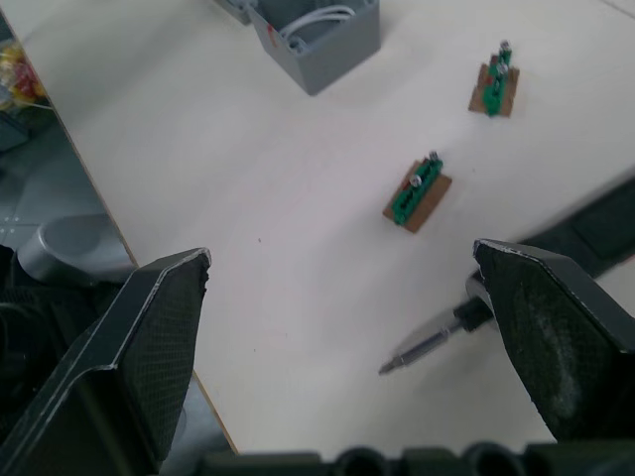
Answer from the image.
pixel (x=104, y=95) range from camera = 35.1 centimetres
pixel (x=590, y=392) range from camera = 6.4 centimetres
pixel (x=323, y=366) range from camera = 22.6 centimetres
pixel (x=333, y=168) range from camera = 27.2 centimetres
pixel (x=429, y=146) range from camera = 26.1 centimetres
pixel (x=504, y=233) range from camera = 22.8 centimetres
